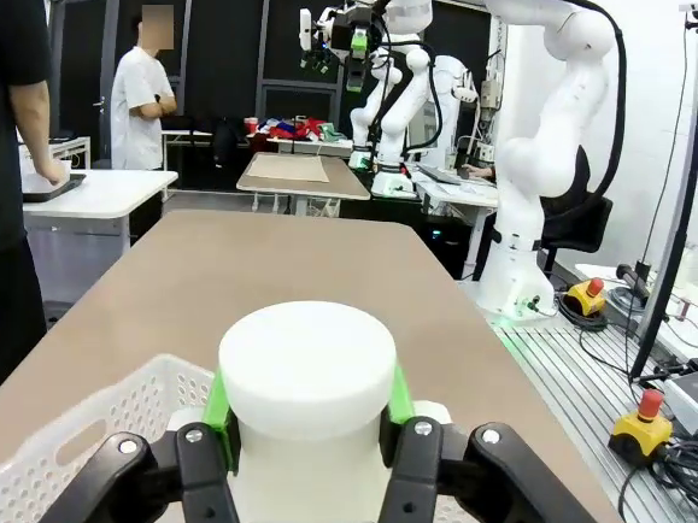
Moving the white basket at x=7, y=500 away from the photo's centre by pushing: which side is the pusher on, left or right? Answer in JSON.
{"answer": "right"}
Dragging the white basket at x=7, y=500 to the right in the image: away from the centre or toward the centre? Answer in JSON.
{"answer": "toward the centre"}
